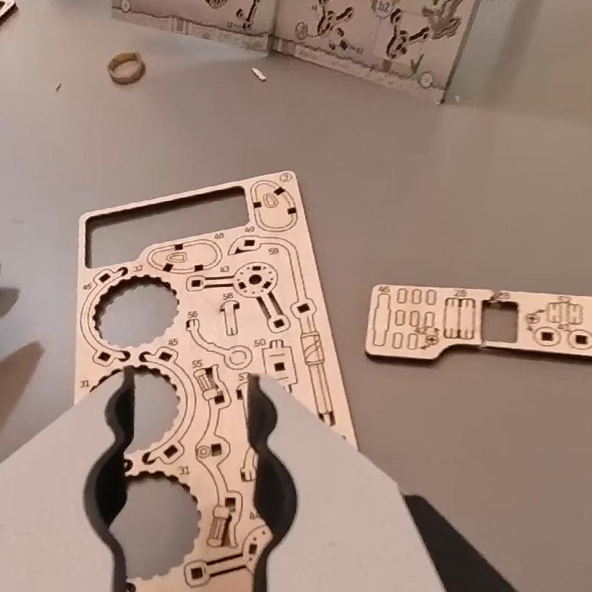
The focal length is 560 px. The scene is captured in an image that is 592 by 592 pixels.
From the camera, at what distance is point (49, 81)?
30.9 cm

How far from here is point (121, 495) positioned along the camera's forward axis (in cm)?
9.9

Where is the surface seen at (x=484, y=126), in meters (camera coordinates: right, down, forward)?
(0.068, -0.060, 0.257)

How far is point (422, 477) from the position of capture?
165 mm

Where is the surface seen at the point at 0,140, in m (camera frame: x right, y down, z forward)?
(-0.149, -0.075, 0.282)

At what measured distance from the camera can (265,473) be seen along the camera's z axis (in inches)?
3.99

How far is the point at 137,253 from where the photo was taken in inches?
8.99

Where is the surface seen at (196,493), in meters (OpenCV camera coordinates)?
(-0.031, 0.060, 0.160)

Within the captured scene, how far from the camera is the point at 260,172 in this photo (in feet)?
0.828

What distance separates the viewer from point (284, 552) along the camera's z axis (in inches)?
3.00

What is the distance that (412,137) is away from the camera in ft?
0.841

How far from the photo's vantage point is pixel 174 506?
6.30 inches

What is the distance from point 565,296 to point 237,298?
105 mm
